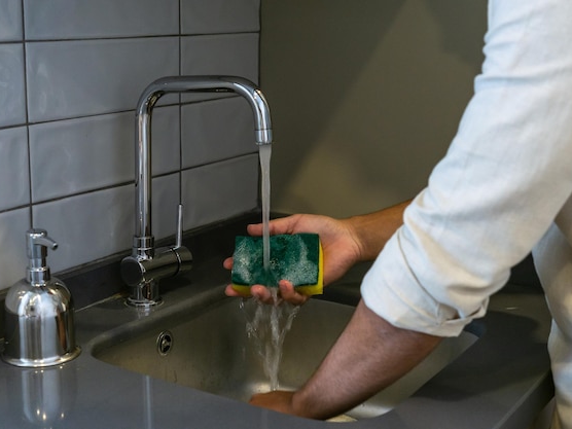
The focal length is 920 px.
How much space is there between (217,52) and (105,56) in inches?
10.5

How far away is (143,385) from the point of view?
3.40ft

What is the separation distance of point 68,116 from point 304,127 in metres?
0.49

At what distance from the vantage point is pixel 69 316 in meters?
1.09

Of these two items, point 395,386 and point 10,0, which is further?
point 395,386

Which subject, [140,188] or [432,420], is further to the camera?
[140,188]

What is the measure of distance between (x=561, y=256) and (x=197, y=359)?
0.58 m

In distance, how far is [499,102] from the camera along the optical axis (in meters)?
0.80

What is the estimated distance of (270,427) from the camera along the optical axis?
939 mm

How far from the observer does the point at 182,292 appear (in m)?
1.35

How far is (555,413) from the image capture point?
1100 millimetres

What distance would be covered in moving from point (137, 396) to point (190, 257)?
338 millimetres

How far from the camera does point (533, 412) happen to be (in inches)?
42.6

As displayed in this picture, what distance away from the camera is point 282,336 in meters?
1.39

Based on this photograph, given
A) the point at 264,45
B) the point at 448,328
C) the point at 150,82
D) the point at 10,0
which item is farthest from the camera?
the point at 264,45

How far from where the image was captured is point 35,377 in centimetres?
106

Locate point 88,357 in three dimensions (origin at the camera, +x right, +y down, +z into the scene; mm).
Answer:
(-237, 172, 1113)

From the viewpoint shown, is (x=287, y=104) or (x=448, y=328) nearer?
(x=448, y=328)

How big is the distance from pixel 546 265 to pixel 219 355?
22.0 inches

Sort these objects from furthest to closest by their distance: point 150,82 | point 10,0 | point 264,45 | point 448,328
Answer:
1. point 264,45
2. point 150,82
3. point 10,0
4. point 448,328

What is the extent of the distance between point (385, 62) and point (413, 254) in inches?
26.6

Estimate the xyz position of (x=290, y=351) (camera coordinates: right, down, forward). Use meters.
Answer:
(0.01, 0.22, 1.46)

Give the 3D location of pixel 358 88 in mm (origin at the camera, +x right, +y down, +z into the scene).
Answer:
(120, -207, 1520)
